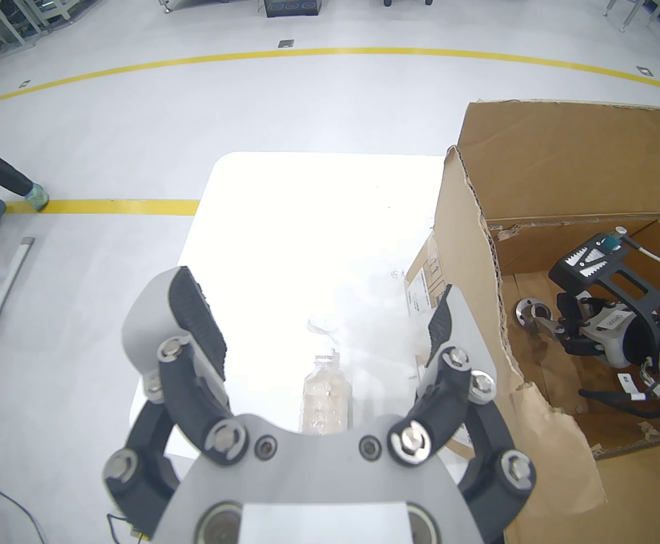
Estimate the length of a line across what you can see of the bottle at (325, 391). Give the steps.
Physical span ≈ 6.8 cm
Endpoints: (302, 391), (351, 391)
Span in the image = 351 - 302 = 49 px
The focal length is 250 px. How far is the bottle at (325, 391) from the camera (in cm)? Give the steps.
Distance = focal length · physical span / span in the image = 250 · 6.8 / 49 = 34.7 cm
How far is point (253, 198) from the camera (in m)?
0.502
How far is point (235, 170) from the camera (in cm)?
53.7
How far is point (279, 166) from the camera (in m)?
0.533
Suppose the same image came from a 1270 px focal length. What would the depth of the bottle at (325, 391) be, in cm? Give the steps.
Distance = focal length · physical span / span in the image = 1270 · 6.8 / 49 = 176.2 cm
